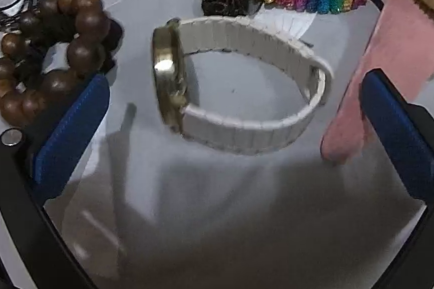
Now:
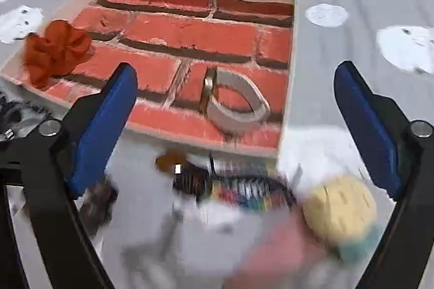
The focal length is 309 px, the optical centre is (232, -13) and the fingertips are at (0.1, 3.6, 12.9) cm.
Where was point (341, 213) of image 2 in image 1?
out of view
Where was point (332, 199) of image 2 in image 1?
out of view
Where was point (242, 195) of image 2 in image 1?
out of view
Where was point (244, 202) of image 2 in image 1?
out of view
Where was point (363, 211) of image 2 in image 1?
out of view
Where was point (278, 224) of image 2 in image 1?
[372, 21]
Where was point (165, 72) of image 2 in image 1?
out of view
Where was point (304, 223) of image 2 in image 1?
[414, 2]
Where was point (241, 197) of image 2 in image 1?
out of view
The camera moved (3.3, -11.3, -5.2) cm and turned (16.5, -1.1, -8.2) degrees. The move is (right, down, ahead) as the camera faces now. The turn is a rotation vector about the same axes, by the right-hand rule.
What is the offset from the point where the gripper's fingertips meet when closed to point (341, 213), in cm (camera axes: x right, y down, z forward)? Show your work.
In image 1: out of view, so can't triangulate
Depth by eye ≈ 15.8 cm
Right of the camera ≈ 7.4 cm
Down from the camera ≈ 15.4 cm
Offset = (right, down, depth) - fingertips = (7.4, 15.4, 15.8) - (0.1, 3.6, 12.9) = (7.3, 11.8, 2.9) cm
Between the fingers? no
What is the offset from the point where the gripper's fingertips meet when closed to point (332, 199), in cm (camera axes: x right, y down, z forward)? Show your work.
In image 1: out of view, so can't triangulate
Depth by eye ≈ 16.8 cm
Right of the camera ≈ 6.9 cm
Down from the camera ≈ 14.6 cm
Offset = (right, down, depth) - fingertips = (6.9, 14.6, 16.8) - (0.1, 3.6, 12.9) = (6.8, 11.0, 3.9) cm
Between the fingers? no
